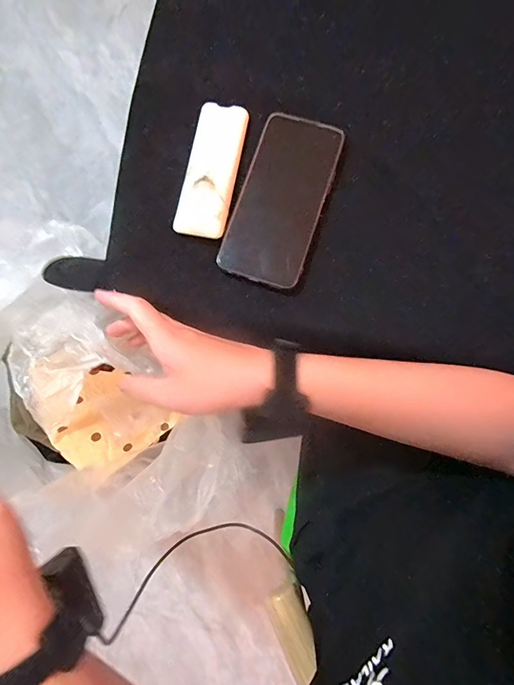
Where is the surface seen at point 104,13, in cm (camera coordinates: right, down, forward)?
(-49.7, -107.3, 125.2)

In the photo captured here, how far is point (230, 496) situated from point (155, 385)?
81.5 cm

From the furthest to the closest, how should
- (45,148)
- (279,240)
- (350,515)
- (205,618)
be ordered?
(45,148) → (205,618) → (350,515) → (279,240)

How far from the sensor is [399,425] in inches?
12.55

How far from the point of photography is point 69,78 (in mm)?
1230

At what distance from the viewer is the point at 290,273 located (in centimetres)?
34.7

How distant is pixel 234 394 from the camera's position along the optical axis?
0.969 feet

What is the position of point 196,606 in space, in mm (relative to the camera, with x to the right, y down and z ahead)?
(-156, 688, 1000)

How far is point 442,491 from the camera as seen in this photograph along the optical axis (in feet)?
1.471

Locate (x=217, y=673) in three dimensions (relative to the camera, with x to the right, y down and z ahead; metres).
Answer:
(-0.103, 0.860, 0.997)

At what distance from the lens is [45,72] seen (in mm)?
1239

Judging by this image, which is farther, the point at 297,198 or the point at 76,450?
the point at 76,450

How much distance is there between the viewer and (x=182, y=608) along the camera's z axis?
1.007 meters

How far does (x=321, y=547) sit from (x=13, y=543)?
1.069ft

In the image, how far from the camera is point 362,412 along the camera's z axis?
0.316m

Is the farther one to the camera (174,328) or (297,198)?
(297,198)

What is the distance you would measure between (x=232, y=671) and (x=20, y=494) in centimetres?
74.9

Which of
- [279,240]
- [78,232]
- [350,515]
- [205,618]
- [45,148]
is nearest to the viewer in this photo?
[279,240]

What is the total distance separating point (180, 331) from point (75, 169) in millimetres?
1146

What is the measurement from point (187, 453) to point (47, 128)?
120.7 cm

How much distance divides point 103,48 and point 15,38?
1.110ft

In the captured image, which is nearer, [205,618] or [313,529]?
[313,529]

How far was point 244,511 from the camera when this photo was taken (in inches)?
40.47
